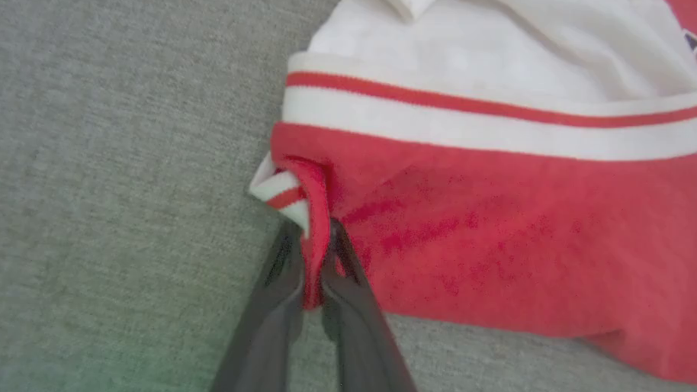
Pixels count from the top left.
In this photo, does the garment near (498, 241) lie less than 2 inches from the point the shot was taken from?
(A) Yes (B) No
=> B
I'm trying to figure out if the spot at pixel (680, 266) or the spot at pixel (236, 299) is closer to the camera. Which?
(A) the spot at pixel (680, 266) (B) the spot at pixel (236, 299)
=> B
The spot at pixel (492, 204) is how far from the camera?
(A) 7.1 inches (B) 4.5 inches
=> B
